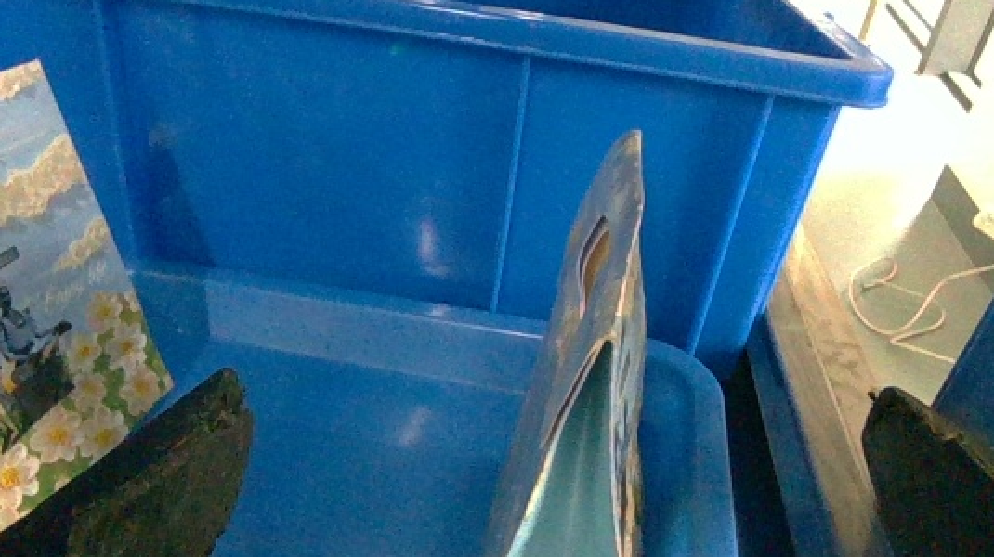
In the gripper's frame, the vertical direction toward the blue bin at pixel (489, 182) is down.
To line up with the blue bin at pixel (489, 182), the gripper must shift left.
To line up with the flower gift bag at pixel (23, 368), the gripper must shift left.
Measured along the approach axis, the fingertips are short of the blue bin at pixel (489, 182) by 22.4 cm.
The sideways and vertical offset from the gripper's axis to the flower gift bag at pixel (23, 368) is 18.2 cm to the left and 11.2 cm down.
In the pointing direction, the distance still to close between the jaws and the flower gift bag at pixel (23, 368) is 13.1 cm.
